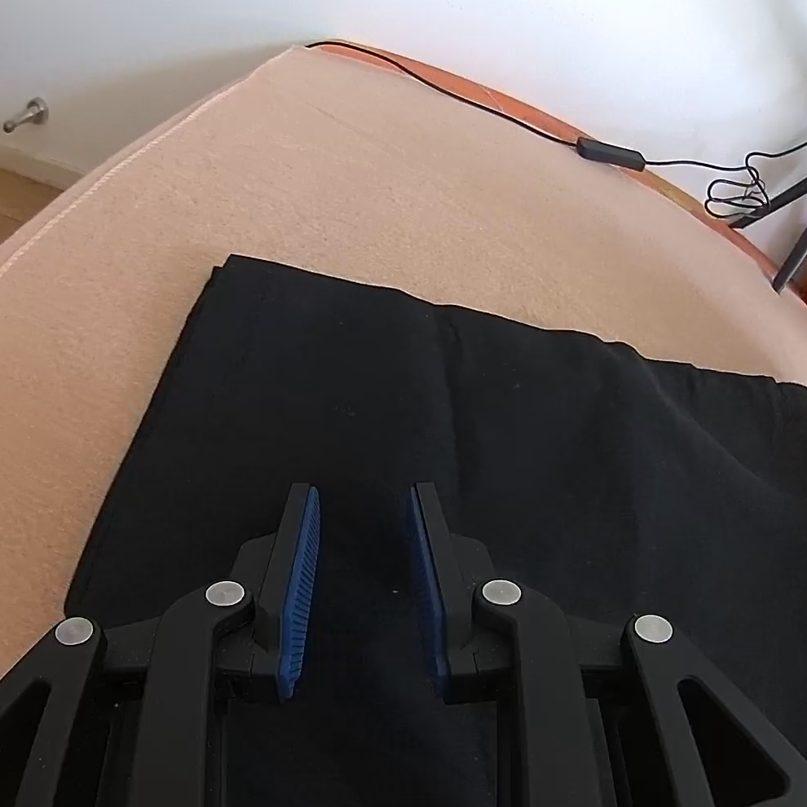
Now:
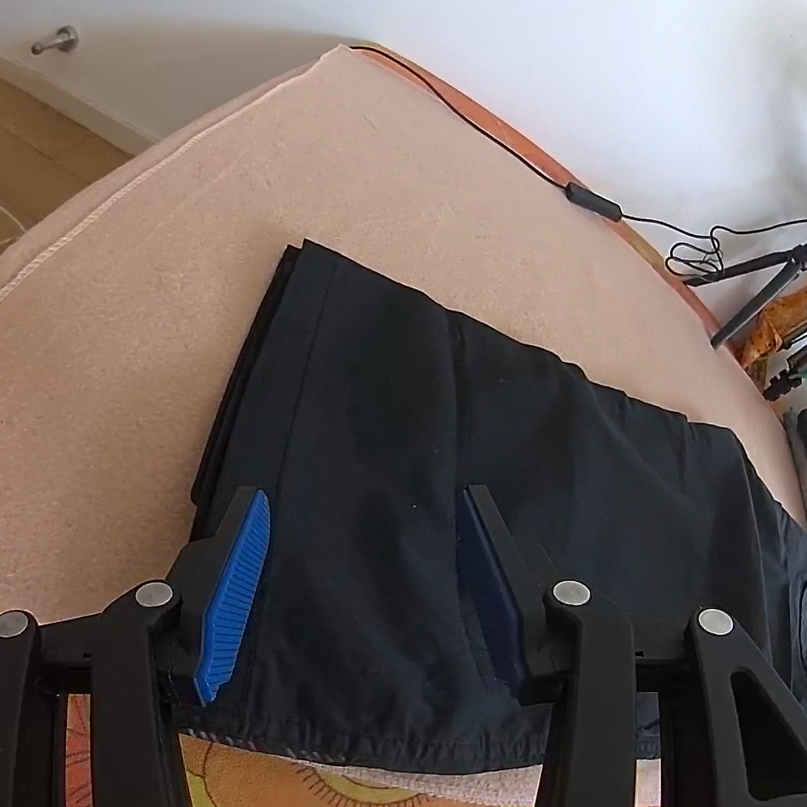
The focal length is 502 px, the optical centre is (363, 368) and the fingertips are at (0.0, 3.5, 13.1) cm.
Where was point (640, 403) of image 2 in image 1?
[713, 374]
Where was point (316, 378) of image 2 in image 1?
[242, 429]
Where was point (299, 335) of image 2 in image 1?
[221, 371]
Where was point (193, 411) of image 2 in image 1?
[86, 495]
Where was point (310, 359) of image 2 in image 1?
[233, 404]
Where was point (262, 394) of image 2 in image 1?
[162, 454]
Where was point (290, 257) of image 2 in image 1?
[212, 280]
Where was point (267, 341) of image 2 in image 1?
[175, 387]
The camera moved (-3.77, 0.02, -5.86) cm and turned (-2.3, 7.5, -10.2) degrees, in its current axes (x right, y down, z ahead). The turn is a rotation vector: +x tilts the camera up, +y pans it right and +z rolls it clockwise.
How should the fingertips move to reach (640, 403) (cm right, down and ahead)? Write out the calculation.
Same point in image 1: (713, 374)
Lens distortion: too large to triangulate
Estimated depth ≈ 29.9 cm
Right of the camera ≈ 18.6 cm
Down from the camera ≈ 2.3 cm
From the fingertips = (right, down, depth) − fingertips = (18.6, 2.3, 29.9) − (0.0, 3.5, 13.1) = (18.6, -1.2, 16.8) cm
If I closed now, would that point be between the fingertips? no
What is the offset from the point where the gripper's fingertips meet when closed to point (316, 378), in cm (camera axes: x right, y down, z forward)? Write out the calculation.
Same point in image 1: (242, 429)
Lens distortion: small
With the camera's turn undone = (242, 429) rotated by (2.3, -7.5, 10.2) degrees = (163, 382)
Parallax in x = 163 − 316 = -153 px
Pixels from centre = 163 − 363 = -200 px
Depth = (focal length × move right − pixels from centre × move ahead) / parallax = (502 × (-3.77) − (-200) × (-5.86)) / (-153) = (-1892.54 − 1172) / (-153) = -3064.54 / (-153) = 20.0 cm
Right of the camera = (x − centre x) × depth / focal length = (316 − 363) × 20.0 / 502 = -1.9 cm
Down from the camera = (y − centre y) × depth / focal length = (378 − 368) × 20.0 / 502 = 0.4 cm
From the fingertips = (right, down, depth) − fingertips = (-1.9, 0.4, 20.0) − (0.0, 3.5, 13.1) = (-1.9, -3.1, 6.9) cm
If I closed now, would that point be between the fingertips? no
